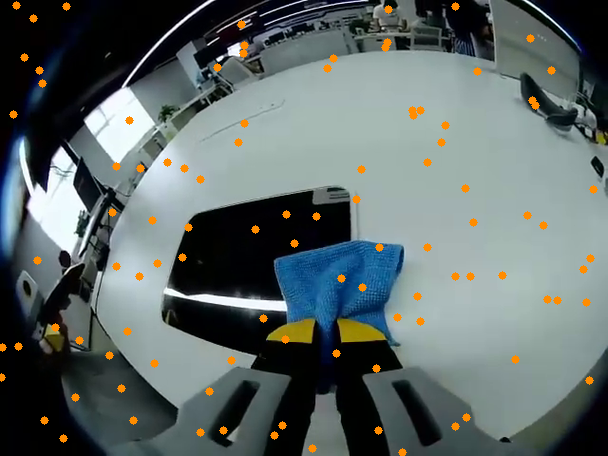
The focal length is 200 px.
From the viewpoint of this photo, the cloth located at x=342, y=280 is 11.0 cm away.
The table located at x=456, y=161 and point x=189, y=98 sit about 580.2 cm from each other.
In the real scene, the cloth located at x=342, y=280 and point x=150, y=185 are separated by 66.6 cm, point to point.
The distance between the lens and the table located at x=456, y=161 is 17.8 cm.
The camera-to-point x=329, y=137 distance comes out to 25.9 cm.
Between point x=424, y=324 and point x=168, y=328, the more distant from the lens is point x=168, y=328.
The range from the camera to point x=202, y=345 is 15.3 cm.
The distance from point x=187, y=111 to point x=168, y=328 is 477.5 cm.
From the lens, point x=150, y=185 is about 46.2 cm away.
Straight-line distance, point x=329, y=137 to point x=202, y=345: 29.8 cm.
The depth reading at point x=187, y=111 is 310.5 cm.
